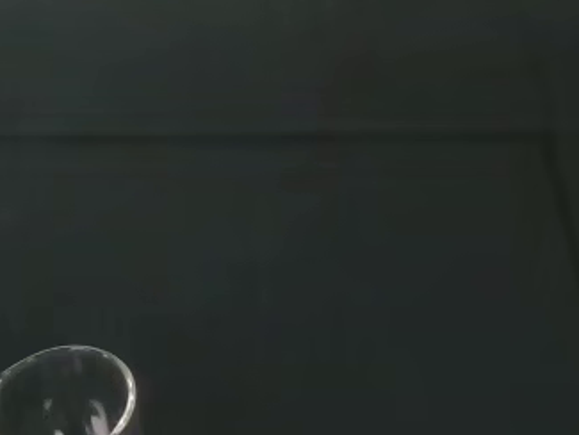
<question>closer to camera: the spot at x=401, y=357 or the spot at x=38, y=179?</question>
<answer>The spot at x=401, y=357</answer>
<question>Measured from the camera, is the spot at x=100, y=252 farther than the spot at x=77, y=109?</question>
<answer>No</answer>
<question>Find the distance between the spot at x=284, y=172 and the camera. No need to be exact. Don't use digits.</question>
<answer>Seventy-seven centimetres</answer>
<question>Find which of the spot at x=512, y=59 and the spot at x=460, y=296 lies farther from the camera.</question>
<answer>The spot at x=512, y=59</answer>
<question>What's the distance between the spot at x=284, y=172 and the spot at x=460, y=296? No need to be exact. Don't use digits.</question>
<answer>Seventeen centimetres</answer>
